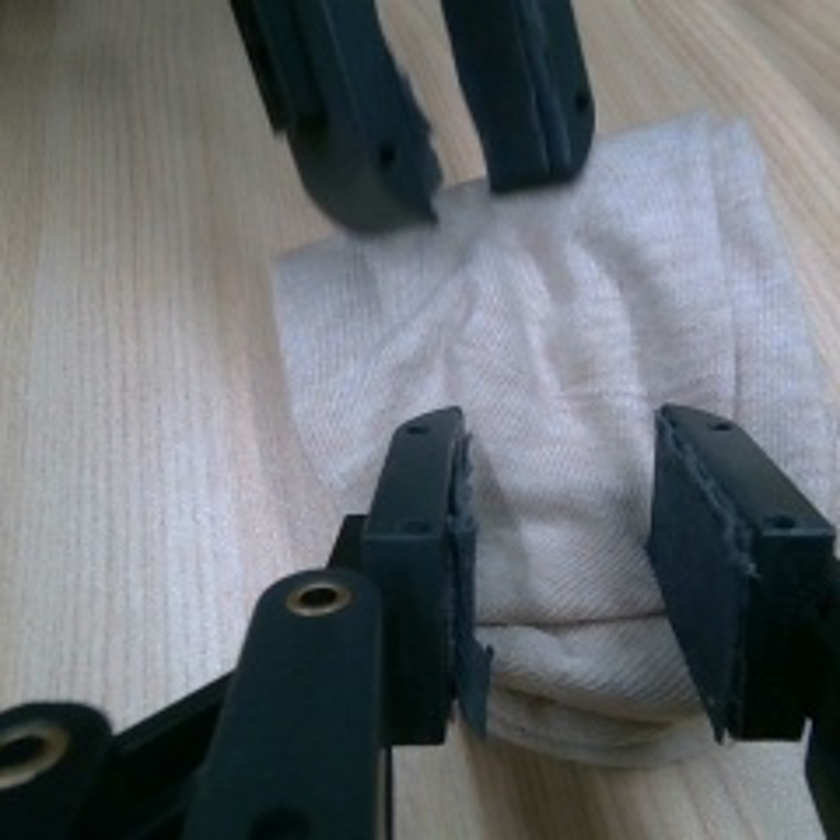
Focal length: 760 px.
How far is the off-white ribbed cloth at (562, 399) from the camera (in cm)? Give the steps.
Actual size ≈ 8.6 cm
Edge pixels: (498, 196), (676, 756)
Apparent size = √((676 − 498)² + (756 − 196)²) = 588 px
Distance = focal length × actual size / apparent size = 760 × 8.6 / 588 = 11.1 cm
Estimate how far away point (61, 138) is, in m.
0.178
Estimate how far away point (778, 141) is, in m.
0.172
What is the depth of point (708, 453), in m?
0.080
